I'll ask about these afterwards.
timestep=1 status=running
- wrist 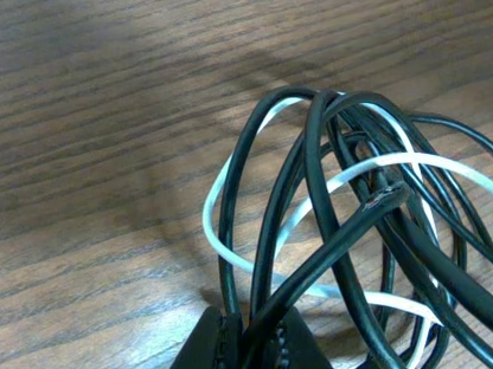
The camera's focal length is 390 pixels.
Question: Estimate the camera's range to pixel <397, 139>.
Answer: 18.2 cm

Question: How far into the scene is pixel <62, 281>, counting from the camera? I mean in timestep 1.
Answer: 16.1 cm

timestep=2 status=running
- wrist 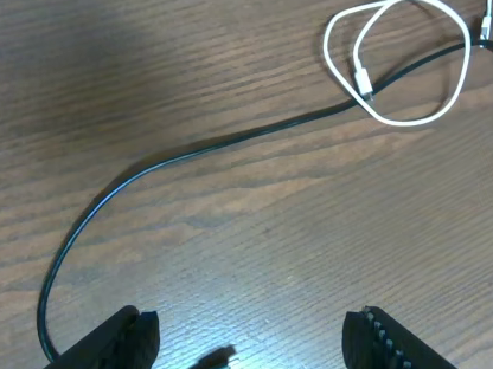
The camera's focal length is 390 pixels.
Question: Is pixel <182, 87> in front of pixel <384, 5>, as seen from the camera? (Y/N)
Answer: Y

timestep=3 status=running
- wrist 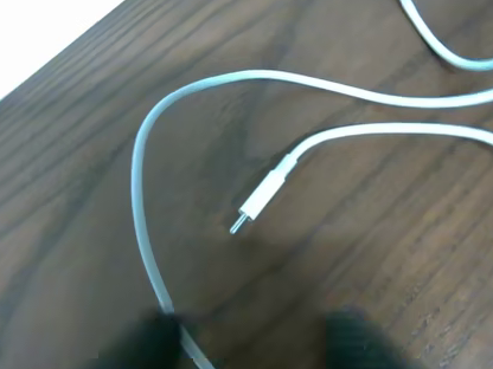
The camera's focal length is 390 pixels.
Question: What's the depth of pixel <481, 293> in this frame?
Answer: 10.5 cm

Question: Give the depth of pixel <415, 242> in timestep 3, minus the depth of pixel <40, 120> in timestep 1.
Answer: -5.2 cm

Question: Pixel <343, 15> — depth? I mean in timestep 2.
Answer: 30.7 cm

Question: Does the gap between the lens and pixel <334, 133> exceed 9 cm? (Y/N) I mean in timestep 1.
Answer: Y

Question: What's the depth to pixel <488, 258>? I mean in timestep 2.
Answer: 30.4 cm

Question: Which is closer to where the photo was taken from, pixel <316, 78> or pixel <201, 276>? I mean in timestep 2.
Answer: Pixel <201, 276>

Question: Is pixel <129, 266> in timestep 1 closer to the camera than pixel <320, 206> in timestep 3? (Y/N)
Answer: N

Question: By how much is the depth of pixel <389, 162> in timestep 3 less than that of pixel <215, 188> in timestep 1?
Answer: 5.0 cm

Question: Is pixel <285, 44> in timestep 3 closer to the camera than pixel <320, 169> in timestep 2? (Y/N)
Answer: Y

